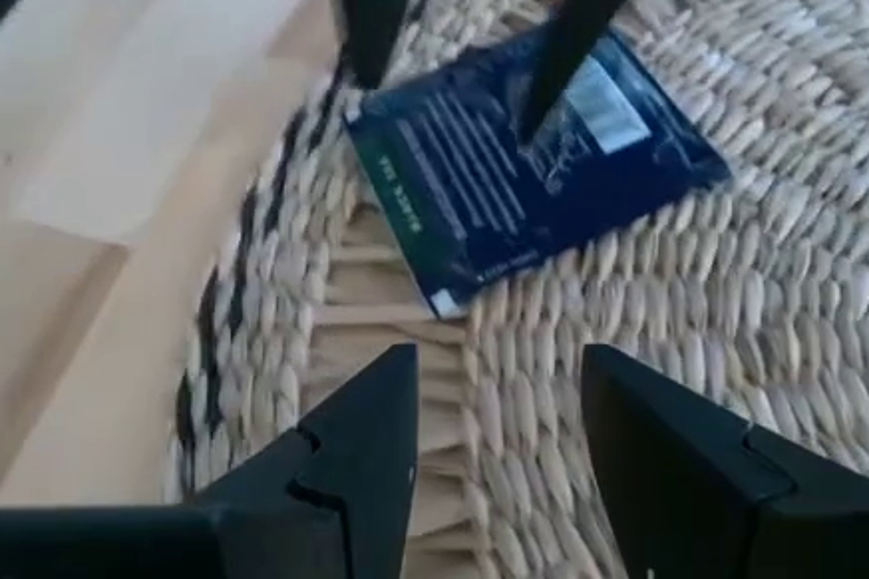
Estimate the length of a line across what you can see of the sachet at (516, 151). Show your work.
Actual span ~ 7.4 cm
Endpoints: (389, 216), (655, 81)
Span in the image = sqrt((655 - 389)**2 + (216 - 81)**2) = 298 px
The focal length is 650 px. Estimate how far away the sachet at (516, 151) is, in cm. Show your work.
Depth = focal length * actual span / span in the image = 650 * 7.4 / 298 = 16.1 cm
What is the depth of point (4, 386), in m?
0.153
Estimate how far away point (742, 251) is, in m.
0.142
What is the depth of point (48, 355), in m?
0.156
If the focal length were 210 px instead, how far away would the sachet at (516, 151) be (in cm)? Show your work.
Depth = focal length * actual span / span in the image = 210 * 7.4 / 298 = 5.2 cm
